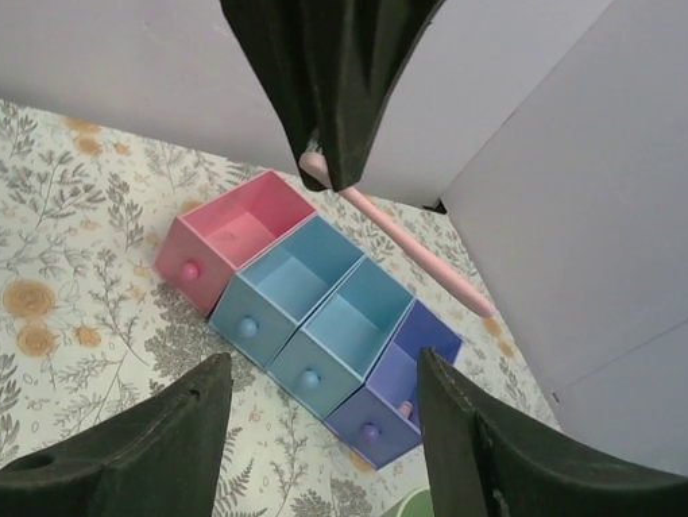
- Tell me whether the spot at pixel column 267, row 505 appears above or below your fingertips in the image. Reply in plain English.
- The spot at pixel column 267, row 505 appears below the fingertips in the image.
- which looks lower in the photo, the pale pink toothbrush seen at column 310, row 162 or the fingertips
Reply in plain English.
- The fingertips are lower in the photo.
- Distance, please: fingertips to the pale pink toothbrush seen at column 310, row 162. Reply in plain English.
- I estimate 81 millimetres.
